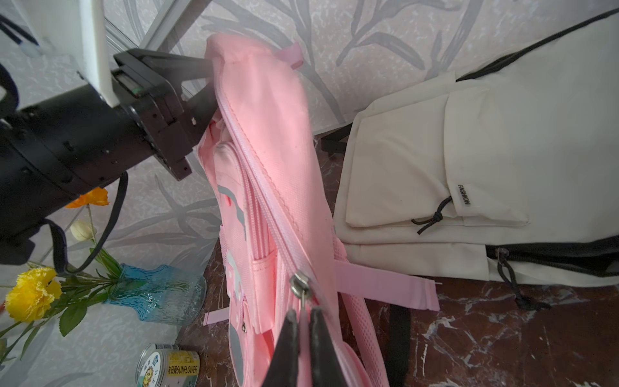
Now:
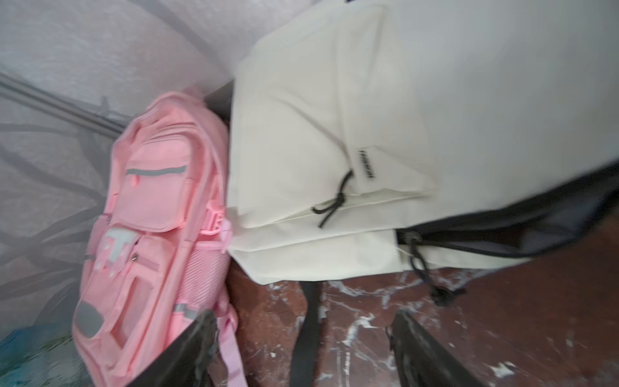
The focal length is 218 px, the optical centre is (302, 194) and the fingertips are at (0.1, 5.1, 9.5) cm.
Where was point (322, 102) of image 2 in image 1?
[427, 148]
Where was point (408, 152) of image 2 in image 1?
[503, 192]
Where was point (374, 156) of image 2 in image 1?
[471, 190]
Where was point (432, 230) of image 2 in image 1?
[522, 250]
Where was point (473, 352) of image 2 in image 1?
[555, 366]
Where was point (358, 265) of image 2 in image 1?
[451, 267]
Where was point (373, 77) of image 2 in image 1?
[475, 136]
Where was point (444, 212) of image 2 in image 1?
[533, 239]
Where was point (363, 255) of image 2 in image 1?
[456, 260]
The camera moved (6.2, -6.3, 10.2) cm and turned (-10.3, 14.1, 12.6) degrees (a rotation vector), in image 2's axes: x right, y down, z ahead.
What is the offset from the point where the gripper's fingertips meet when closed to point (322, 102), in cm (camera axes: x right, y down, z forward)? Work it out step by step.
In image 1: (427, 148)
Lens distortion: small
Without the rotation = (427, 148) rotated by (10.3, -14.1, -12.6) degrees = (353, 92)
Shift in x = 353 - 322 = 31 px
Pixels from centre = 353 - 302 = 51 px
Depth = (focal length × move right - pixels from centre × move ahead) / shift = (218 × 6.2 - 51 × 10.2) / 31 = (1351.6 - 520.2) / 31 = 831.4 / 31 = 26.8 cm
Right of the camera ≈ 2.5 cm
Down from the camera ≈ -10.6 cm
From the fingertips = (right, down, depth) - fingertips = (2.5, -10.6, 26.8) - (0.1, 5.1, 9.5) = (2.4, -15.7, 17.3) cm
Is that point where the fingertips would close? no
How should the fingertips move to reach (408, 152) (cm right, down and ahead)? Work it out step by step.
In image 1: (503, 192)
Lens distortion: small, but non-square pixels can throw off triangulation
Depth ≈ 20.4 cm
Right of the camera ≈ 10.0 cm
Down from the camera ≈ -3.7 cm
From the fingertips = (right, down, depth) - fingertips = (10.0, -3.7, 20.4) - (0.1, 5.1, 9.5) = (9.9, -8.8, 10.9) cm
Is that point where the fingertips would close? no
